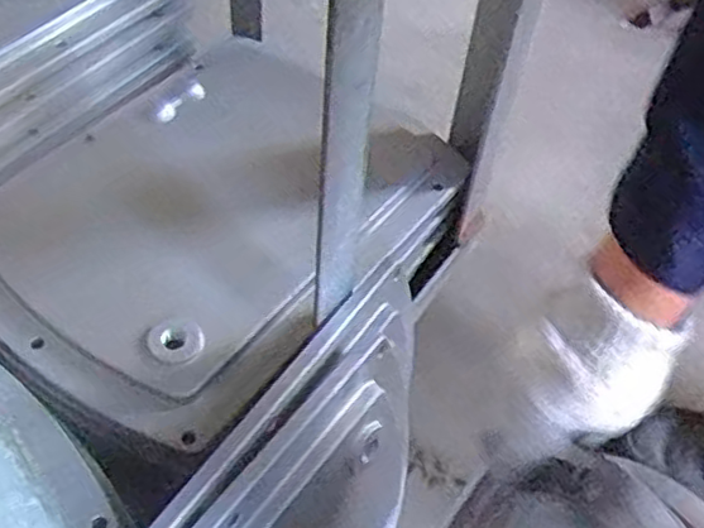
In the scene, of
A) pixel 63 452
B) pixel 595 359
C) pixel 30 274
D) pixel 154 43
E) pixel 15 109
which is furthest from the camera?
pixel 154 43

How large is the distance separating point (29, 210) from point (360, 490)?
0.319 meters

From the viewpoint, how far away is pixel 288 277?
21.36 inches

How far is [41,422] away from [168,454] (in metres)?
0.079

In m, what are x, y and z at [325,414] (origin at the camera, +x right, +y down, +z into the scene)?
(-0.016, 0.090, 0.457)

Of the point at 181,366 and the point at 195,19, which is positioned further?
the point at 195,19

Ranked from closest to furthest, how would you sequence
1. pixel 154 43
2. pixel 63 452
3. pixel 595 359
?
1. pixel 595 359
2. pixel 63 452
3. pixel 154 43

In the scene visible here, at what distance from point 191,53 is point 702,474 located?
0.601m

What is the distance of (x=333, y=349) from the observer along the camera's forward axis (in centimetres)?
48.0

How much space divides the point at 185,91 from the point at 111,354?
0.838 feet

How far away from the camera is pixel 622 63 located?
3.819 ft

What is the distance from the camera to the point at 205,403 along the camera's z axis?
48.8 cm

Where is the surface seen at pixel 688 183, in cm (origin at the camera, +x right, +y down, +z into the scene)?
(15.6, -3.7, 36.1)

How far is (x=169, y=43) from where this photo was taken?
70.2cm

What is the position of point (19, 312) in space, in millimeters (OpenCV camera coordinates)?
(-226, 33, 516)

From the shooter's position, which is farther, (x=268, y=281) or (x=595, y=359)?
(x=268, y=281)

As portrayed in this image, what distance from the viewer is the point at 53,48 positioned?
2.008 ft

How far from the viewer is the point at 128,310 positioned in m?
0.520

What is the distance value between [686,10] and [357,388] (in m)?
0.944

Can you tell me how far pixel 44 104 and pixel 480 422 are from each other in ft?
1.587

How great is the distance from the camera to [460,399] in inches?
29.78

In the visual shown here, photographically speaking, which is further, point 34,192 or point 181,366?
point 34,192

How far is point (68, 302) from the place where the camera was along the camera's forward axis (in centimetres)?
52.5
